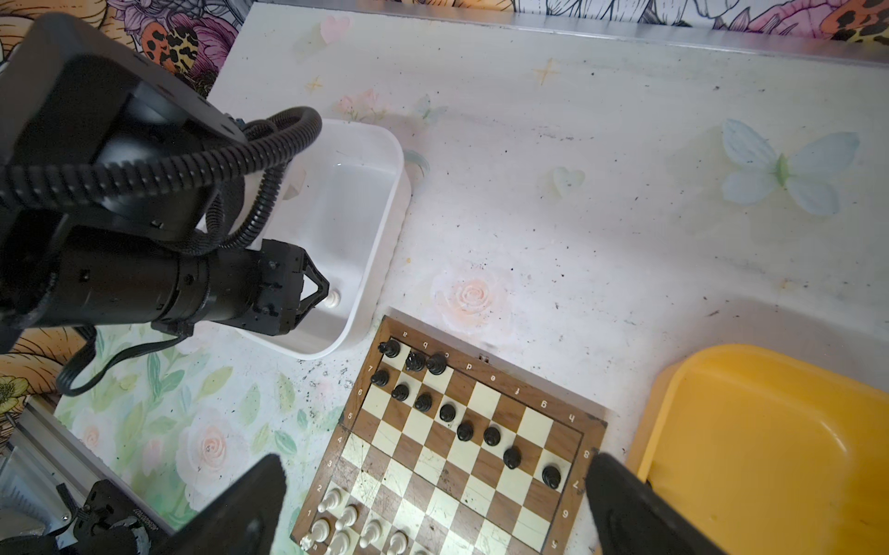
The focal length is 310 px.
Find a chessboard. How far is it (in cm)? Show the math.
Pixel: (455, 463)
Endpoints: (334, 429), (571, 527)
Apparent size = sqrt((571 - 334)^2 + (527 - 429)^2) = 256 px
True size: about 24.2 cm
Distance from the camera = focal length * true size / apparent size = 310 * 24.2 / 256 = 29.3 cm
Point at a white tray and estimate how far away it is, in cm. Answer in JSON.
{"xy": [344, 199], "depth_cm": 40.6}
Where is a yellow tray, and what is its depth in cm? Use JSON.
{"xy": [760, 447], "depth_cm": 25.5}
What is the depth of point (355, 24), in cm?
47.1
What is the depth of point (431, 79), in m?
0.415
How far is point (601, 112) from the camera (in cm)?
34.9
